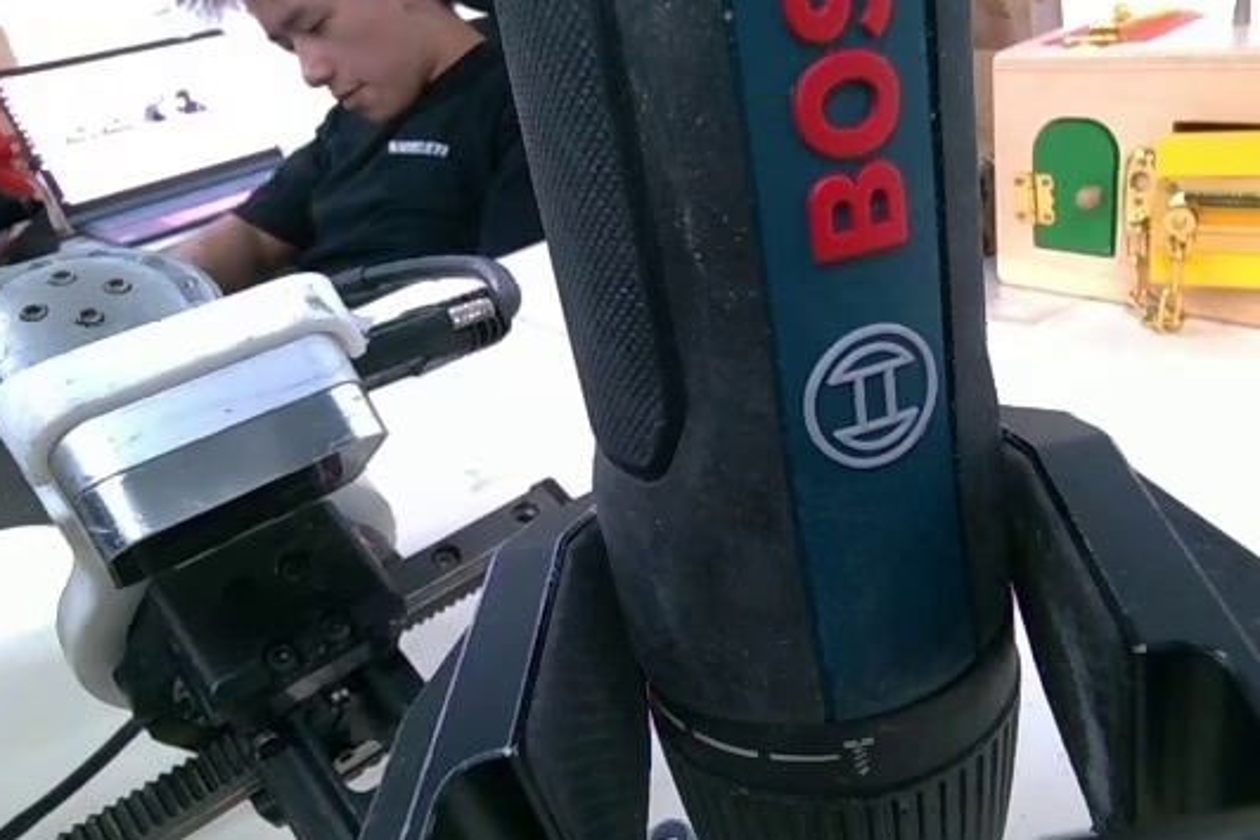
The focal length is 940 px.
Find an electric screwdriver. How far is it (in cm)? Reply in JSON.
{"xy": [737, 43], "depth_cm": 5.8}
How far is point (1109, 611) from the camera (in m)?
0.063
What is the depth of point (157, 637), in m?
0.151
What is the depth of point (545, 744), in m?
0.065
